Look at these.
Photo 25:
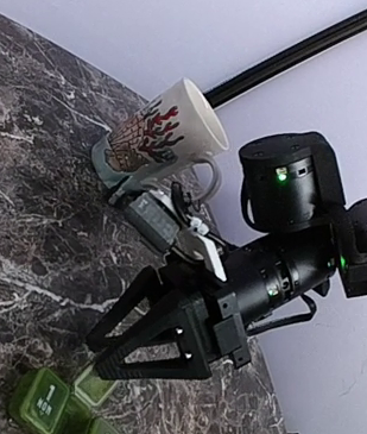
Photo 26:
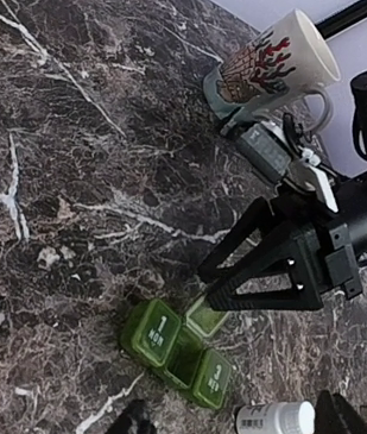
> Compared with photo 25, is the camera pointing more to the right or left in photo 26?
left
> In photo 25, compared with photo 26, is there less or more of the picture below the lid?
less
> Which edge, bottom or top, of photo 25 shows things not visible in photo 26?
top
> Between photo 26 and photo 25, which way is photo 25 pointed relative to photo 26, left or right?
right
